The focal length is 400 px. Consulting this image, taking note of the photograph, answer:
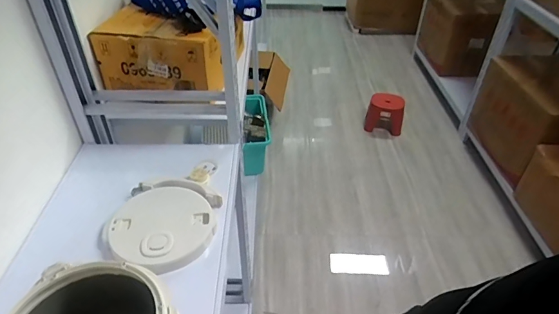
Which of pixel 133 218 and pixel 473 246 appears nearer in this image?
pixel 133 218

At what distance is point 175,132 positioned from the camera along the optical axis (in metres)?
1.204

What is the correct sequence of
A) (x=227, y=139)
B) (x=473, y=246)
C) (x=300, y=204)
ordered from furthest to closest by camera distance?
1. (x=300, y=204)
2. (x=473, y=246)
3. (x=227, y=139)

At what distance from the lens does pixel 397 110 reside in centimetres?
262.0

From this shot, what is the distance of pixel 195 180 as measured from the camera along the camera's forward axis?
0.916 meters

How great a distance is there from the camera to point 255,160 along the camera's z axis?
209.8 cm

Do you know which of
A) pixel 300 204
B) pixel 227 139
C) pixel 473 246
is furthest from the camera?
pixel 300 204

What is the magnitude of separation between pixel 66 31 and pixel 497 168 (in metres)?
2.037

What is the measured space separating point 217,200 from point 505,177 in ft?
5.888

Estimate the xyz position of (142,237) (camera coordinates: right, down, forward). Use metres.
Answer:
(-0.270, 0.158, 0.776)

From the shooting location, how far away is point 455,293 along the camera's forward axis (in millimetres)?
432

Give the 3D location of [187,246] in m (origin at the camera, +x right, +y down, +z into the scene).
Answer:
(-0.176, 0.171, 0.760)

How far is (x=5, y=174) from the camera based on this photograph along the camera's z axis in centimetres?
79.7

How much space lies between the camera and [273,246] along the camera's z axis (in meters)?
1.990

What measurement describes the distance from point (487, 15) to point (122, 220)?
208.8 centimetres

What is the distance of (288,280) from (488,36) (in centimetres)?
174.3

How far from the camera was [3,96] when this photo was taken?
31.23 inches

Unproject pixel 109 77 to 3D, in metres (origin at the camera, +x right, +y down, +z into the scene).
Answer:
(-0.514, -0.240, 1.194)

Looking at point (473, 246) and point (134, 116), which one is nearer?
point (134, 116)

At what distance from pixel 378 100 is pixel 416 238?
105.1 cm

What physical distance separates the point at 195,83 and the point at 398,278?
4.627 ft

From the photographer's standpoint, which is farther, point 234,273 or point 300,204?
point 300,204

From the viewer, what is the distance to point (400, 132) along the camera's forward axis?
267.0 cm
